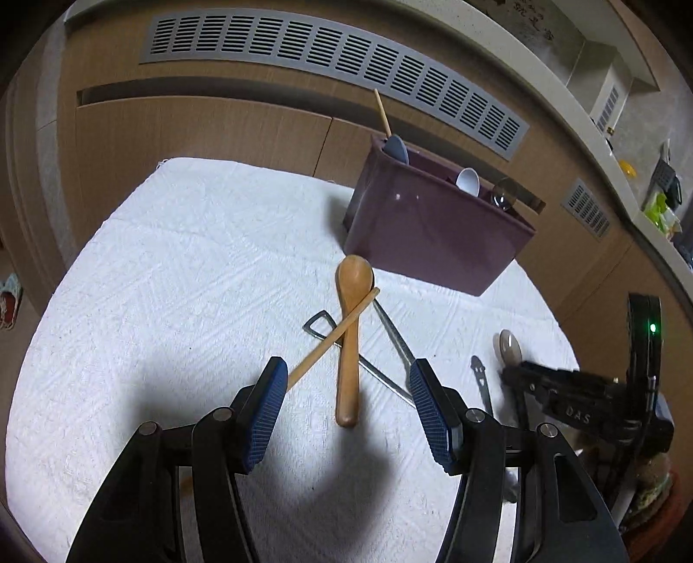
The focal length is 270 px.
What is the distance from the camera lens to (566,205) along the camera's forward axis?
1.367 feet

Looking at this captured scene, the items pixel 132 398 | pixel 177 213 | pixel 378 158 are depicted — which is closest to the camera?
pixel 132 398

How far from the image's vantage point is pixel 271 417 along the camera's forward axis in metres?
0.093

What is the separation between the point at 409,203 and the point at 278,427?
18.8 centimetres

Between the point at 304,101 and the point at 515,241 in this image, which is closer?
the point at 515,241

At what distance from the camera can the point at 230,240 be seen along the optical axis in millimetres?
216

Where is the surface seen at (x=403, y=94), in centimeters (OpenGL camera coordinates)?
(7.5, 26.4, -27.7)

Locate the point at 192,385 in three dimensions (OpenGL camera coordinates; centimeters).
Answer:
(-8.8, -5.3, -12.8)

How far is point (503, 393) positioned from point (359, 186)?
0.804ft

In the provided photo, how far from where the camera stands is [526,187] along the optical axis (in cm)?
38.9

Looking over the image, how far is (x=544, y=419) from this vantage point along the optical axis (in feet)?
0.635

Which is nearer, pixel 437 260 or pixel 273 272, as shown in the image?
pixel 273 272

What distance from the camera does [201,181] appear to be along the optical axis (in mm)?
265

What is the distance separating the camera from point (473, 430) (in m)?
0.068

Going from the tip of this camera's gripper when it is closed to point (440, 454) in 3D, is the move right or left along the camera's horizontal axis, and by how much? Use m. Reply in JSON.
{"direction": "right", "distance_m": 0.031}

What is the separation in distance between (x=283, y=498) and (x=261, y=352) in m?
0.090

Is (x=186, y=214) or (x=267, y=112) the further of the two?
(x=267, y=112)

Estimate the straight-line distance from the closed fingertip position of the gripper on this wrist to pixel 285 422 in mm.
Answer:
51

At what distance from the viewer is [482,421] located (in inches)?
2.75

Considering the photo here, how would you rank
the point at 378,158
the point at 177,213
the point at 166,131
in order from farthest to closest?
the point at 166,131 > the point at 177,213 > the point at 378,158

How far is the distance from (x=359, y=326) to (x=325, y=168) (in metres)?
0.259

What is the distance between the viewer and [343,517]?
0.105m

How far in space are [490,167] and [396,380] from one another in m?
0.390

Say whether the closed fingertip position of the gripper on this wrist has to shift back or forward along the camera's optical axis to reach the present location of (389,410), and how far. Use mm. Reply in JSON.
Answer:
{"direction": "forward", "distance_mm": 31}

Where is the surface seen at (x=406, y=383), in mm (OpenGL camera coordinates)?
(43, -65, -181)

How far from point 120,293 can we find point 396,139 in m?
0.235

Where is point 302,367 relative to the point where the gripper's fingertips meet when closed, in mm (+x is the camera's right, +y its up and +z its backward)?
(-27, -11, -29)
